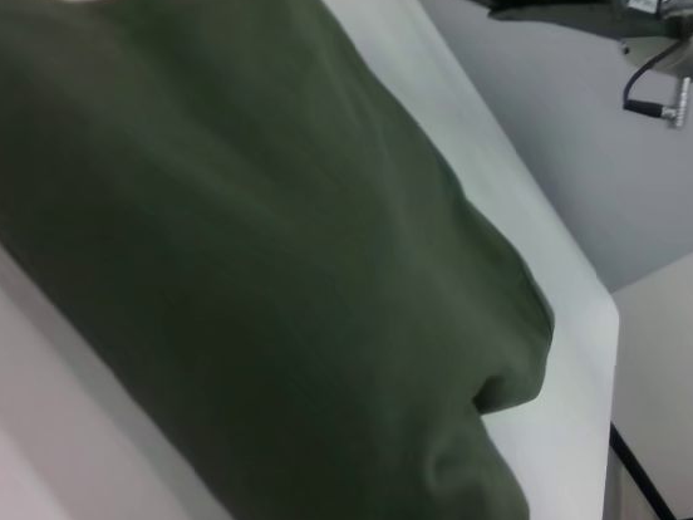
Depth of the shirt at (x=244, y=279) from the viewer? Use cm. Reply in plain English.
The shirt at (x=244, y=279) sits about 19.7 cm away.

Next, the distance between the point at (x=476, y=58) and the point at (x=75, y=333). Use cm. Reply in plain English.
That's roughly 68.7 cm.

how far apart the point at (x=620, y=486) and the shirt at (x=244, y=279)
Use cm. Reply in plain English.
Roughly 294.0 cm.

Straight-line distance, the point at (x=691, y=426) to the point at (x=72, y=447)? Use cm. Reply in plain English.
Roughly 274.6 cm.

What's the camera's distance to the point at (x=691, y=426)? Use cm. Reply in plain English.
Close to 258.8 cm.

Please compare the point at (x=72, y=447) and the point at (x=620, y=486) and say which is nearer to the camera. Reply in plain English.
Looks like the point at (x=72, y=447).

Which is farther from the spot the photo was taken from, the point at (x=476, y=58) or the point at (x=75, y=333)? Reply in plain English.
It's the point at (x=476, y=58).

